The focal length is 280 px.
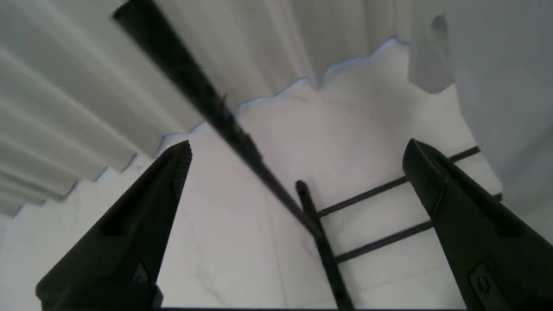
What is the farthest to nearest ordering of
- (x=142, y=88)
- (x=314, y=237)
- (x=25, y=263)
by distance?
(x=25, y=263), (x=142, y=88), (x=314, y=237)

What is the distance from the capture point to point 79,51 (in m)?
0.893

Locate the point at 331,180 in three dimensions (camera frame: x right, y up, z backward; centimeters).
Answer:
(18.2, -7.3, -90.4)

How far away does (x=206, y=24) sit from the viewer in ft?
3.034

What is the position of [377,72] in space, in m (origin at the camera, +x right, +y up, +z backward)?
(0.390, 0.324, -1.066)

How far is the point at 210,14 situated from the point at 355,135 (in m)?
0.619

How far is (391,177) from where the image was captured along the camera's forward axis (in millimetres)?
838

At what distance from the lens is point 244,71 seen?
108.4 centimetres

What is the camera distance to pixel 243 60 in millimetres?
1042

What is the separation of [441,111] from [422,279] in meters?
0.516

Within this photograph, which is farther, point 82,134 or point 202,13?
point 82,134

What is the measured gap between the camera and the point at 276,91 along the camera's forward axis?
117.0 cm

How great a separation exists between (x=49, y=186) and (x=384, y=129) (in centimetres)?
147.5

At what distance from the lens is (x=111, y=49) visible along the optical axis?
2.932 feet

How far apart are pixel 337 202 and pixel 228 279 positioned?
1.324 feet

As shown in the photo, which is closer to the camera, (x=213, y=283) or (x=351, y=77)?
(x=213, y=283)

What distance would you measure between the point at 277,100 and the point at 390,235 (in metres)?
0.677

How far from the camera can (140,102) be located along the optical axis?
3.583 ft

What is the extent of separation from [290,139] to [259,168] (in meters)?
0.610

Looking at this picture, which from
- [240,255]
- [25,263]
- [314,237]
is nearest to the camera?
[314,237]

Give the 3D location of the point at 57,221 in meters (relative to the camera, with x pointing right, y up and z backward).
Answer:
(-1.000, -0.296, -1.284)

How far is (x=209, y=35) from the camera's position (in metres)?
0.957

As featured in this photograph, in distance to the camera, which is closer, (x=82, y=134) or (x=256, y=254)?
(x=256, y=254)
